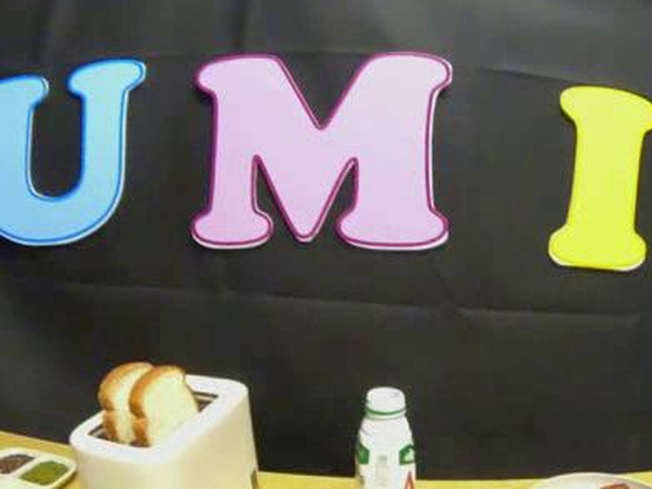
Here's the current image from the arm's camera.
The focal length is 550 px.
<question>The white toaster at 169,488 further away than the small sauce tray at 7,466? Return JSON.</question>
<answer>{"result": false}</answer>
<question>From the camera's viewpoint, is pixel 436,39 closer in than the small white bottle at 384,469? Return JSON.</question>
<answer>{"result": false}</answer>
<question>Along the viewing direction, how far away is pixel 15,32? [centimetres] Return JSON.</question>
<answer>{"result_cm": 74.1}</answer>
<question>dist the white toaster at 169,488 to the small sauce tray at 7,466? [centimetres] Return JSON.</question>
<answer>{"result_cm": 36.3}</answer>
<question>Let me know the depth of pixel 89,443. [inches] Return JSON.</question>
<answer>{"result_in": 17.2}</answer>
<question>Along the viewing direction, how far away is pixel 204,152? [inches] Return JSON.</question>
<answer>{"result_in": 29.0}</answer>
